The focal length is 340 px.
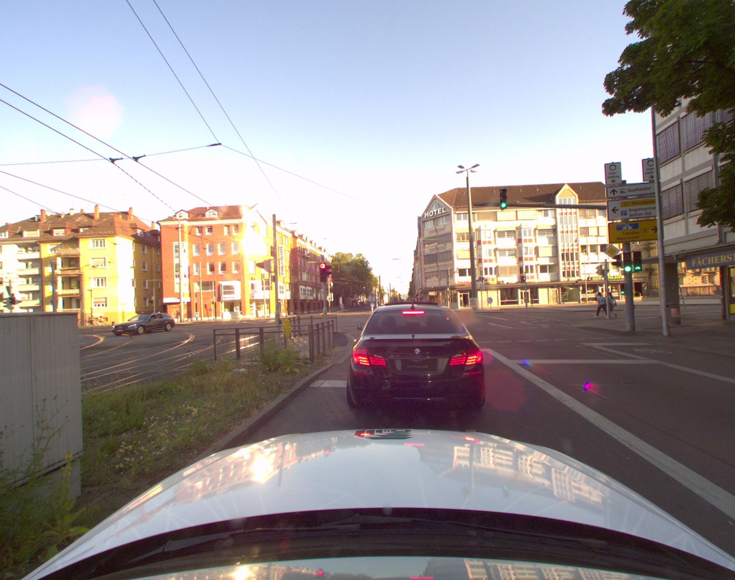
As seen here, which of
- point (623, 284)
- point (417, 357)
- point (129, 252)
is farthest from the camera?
point (129, 252)

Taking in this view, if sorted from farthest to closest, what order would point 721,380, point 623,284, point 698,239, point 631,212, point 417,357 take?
point 623,284 → point 698,239 → point 631,212 → point 721,380 → point 417,357

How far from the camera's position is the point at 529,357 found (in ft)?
27.3

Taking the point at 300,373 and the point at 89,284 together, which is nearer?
the point at 300,373

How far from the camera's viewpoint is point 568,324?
17808 millimetres

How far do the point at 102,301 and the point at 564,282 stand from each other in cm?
7594

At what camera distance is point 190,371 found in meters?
7.99

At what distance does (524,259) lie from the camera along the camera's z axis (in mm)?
55895

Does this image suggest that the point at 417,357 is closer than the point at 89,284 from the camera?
Yes

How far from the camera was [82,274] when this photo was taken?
5874 cm

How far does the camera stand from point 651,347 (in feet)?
31.5

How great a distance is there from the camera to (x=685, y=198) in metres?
16.5

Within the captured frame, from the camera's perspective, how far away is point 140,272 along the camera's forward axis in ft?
211

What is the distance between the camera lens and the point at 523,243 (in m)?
55.9

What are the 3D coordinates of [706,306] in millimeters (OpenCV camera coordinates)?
(26026, 1242, 25488)

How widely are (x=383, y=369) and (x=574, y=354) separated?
701 cm

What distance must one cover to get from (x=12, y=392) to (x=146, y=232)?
8000cm

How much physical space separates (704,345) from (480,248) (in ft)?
161

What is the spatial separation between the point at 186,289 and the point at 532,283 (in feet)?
188

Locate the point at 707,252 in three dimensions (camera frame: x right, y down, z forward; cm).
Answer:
(1377, -148, 1348)

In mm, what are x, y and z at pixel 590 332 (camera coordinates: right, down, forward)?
(9121, 1726, 13667)

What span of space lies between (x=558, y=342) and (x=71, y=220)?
85619mm
